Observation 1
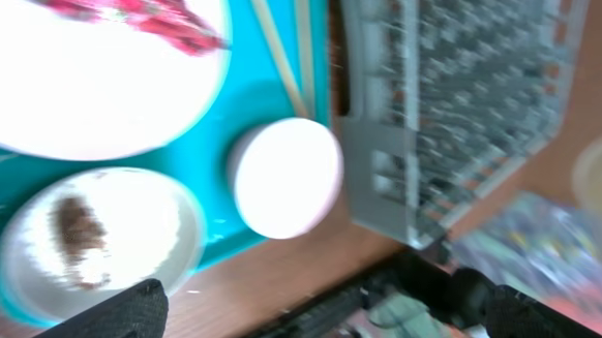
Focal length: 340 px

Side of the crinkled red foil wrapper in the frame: left.
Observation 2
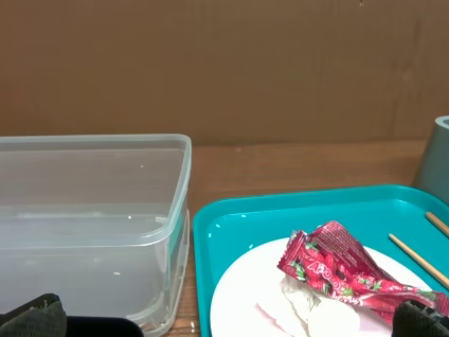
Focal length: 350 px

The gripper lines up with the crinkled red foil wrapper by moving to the right.
